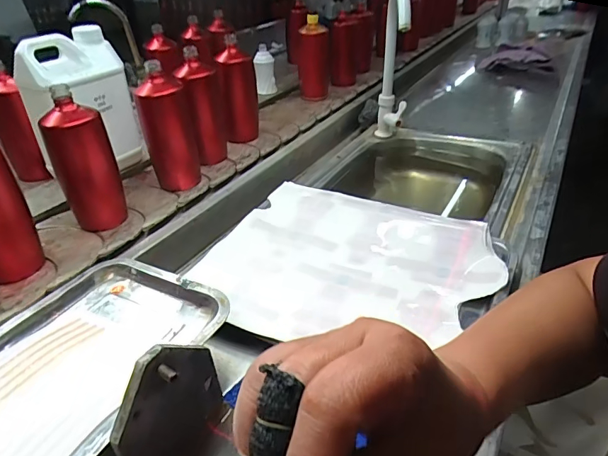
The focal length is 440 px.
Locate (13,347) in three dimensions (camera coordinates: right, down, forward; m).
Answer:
(-0.293, 0.121, 0.450)

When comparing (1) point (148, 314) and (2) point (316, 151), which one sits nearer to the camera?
(1) point (148, 314)

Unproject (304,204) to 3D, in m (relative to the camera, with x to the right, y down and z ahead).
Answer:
(0.001, -0.036, 0.706)

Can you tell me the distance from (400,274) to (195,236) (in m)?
0.32

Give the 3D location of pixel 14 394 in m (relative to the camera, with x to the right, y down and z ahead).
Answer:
(-0.263, 0.152, 0.404)

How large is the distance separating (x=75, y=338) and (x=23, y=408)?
81mm

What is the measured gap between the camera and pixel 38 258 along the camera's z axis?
1.989 feet

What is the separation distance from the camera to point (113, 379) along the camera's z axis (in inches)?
16.27

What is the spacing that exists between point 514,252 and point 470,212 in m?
0.38

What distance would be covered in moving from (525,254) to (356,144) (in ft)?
1.59

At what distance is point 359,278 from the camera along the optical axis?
1.838ft

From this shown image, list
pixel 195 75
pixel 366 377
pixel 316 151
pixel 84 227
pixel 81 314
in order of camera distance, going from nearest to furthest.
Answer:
pixel 366 377, pixel 81 314, pixel 84 227, pixel 195 75, pixel 316 151

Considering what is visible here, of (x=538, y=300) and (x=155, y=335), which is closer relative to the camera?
(x=538, y=300)

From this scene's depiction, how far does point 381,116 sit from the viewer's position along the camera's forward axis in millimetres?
1005

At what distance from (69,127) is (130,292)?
0.27 metres

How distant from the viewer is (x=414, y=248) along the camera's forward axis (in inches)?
23.63

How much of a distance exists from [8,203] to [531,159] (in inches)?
34.24

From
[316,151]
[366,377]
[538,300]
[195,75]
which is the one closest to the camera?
[366,377]

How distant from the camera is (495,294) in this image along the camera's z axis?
50.7cm

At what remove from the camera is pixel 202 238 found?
2.286 ft

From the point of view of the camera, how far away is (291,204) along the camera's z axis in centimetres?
70.9

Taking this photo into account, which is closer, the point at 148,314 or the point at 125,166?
the point at 148,314

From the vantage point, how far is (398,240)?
620 millimetres
